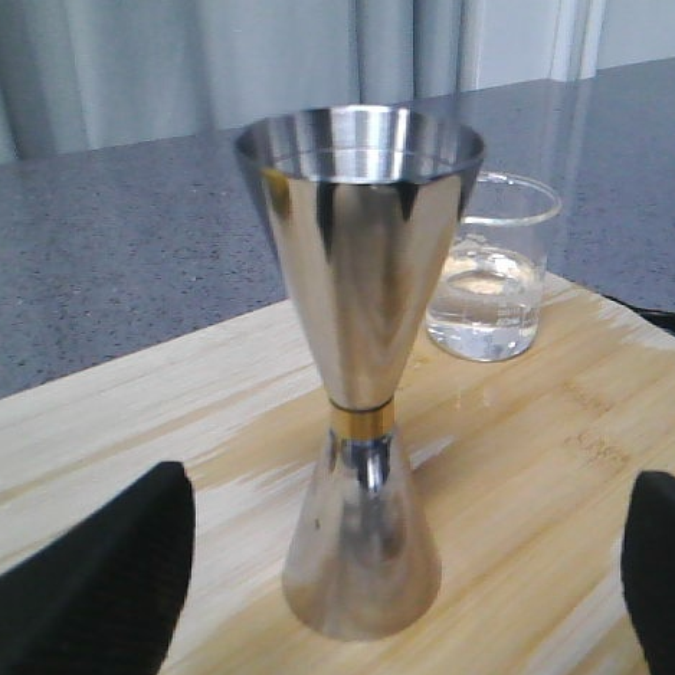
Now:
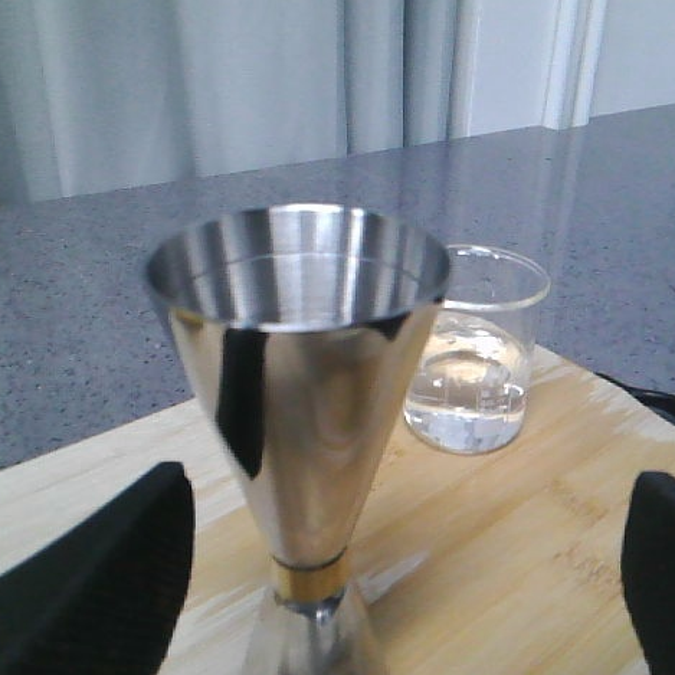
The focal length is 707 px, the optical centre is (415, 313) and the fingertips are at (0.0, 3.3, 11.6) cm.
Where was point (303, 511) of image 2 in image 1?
[361, 353]
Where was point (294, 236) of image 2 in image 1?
[350, 133]
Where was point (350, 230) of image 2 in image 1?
[396, 128]
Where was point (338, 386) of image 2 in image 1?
[391, 236]
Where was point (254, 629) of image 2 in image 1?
[304, 495]
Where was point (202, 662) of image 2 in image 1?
[259, 522]
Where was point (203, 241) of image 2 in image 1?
[282, 130]
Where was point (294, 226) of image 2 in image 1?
[350, 124]
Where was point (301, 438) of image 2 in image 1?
[361, 280]
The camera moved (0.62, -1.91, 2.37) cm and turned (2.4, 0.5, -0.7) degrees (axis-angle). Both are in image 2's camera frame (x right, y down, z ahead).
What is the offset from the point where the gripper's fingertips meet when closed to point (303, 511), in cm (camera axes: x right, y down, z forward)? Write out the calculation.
Same point in image 1: (361, 353)
Lens distortion: small
With the camera's turn undone = (361, 353) rotated by (-2.4, -0.5, 0.7) degrees = (354, 382)
Disparity in y = 382 - 511 = -129 px
Pixels from centre = 382 - 313 = 69 px
Depth = (focal length * move down - pixels from centre * move ahead) / disparity = (707 * (-1.91) - 69 * 2.37) / (-129) = (-1350.37 - 163.53) / (-129) = -1513.9 / (-129) = 11.7 cm
Right of the camera = (x - centre x) * depth / focal length = (303 - 415) * 11.7 / 707 = -1.9 cm
Down from the camera = (y - centre y) * depth / focal length = (511 - 313) * 11.7 / 707 = 3.3 cm
Offset = (right, down, depth) - fingertips = (-1.9, 3.3, 11.7) - (0.0, 3.3, 11.6) = (-1.9, 0.0, 0.1) cm
If I closed now, would that point be between the fingertips? yes
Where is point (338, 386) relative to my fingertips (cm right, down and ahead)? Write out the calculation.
Same point in image 1: (391, 236)
Lens distortion: small
With the camera's turn undone = (391, 236) rotated by (-2.4, -0.5, 0.7) degrees = (386, 266)
Disparity in y = 266 - 386 = -120 px
Pixels from centre = 266 - 313 = -47 px
Depth = (focal length * move down - pixels from centre * move ahead) / disparity = (707 * (-1.91) - (-47) * 2.37) / (-120) = (-1350.37 - (-111.39)) / (-120) = -1238.98 / (-120) = 10.3 cm
Right of the camera = (x - centre x) * depth / focal length = (338 - 415) * 10.3 / 707 = -1.1 cm
Down from the camera = (y - centre y) * depth / focal length = (386 - 313) * 10.3 / 707 = 1.1 cm
Offset = (right, down, depth) - fingertips = (-1.1, 1.1, 10.3) - (0.0, 3.3, 11.6) = (-1.1, -2.2, -1.3) cm
If I closed now, would that point be between the fingertips? no
